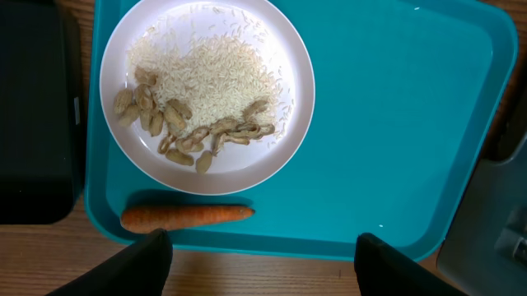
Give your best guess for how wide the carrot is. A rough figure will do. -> Something like 20 mm.
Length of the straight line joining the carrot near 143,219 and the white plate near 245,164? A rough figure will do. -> Roughly 110 mm in a straight line.
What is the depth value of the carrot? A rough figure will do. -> Close to 252 mm.
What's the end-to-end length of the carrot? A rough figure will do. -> 119 mm, roughly.
